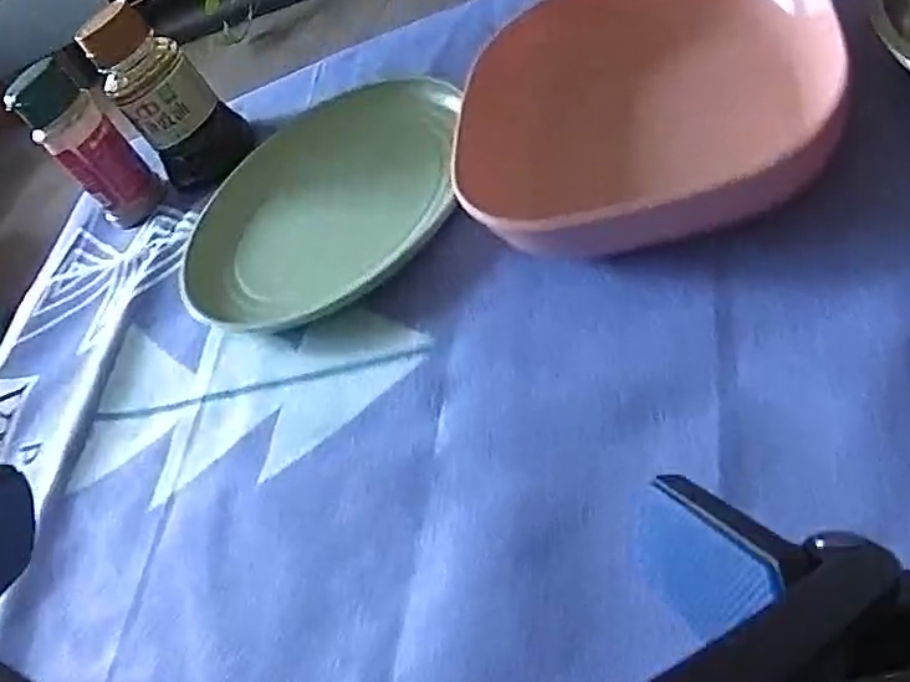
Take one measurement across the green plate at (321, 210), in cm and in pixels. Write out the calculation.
Real size ≈ 12.5 cm
Edges: (220, 324), (448, 82)
Apparent size = √((448 − 220)² + (324 − 82)²) = 332 px
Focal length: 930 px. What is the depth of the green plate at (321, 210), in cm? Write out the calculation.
Depth = focal length × real size ÷ apparent size = 930 × 12.5 ÷ 332 = 35.0 cm
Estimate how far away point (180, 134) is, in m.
0.411
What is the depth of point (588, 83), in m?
0.304
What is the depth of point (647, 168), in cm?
26.7
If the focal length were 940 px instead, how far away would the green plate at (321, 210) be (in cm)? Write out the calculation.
Depth = focal length × real size ÷ apparent size = 940 × 12.5 ÷ 332 = 35.4 cm
